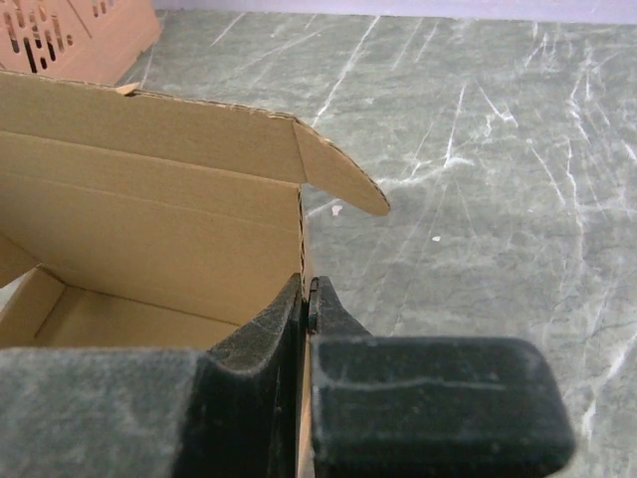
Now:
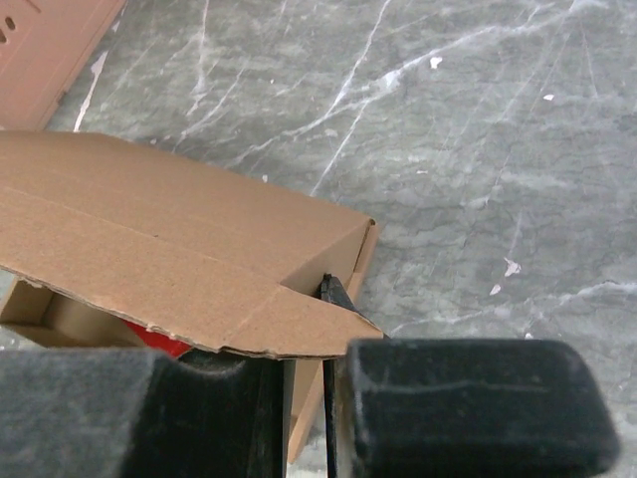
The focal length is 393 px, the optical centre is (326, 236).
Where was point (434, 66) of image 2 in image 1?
[335, 213]
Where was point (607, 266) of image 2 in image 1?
hidden
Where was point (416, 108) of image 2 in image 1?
[321, 251]
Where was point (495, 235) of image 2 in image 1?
hidden
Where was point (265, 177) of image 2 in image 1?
hidden
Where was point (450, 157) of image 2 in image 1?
[354, 297]
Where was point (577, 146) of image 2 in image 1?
[466, 282]
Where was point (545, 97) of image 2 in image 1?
[434, 238]
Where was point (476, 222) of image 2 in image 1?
hidden
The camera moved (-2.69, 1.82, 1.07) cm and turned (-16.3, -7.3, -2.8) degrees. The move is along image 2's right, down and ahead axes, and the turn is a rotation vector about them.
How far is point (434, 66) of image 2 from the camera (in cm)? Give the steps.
Same point in image 1: (335, 213)
Lens distortion: small
Corrected for the turn = (335, 213) rotated by (16.3, 7.3, 2.8) degrees = (392, 96)
Disparity in x = 392 − 434 = -42 px
Pixels from centre = 392 − 326 = 66 px
Depth = (focal length × move right − pixels from centre × move ahead) / disparity = (393 × (-2.69) − 66 × 1.07) / (-42) = (-1057.17 − 70.62) / (-42) = -1127.79 / (-42) = 26.9 cm
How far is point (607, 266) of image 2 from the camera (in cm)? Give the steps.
Same point in image 1: hidden, so can't triangulate
Depth ≈ 22.0 cm
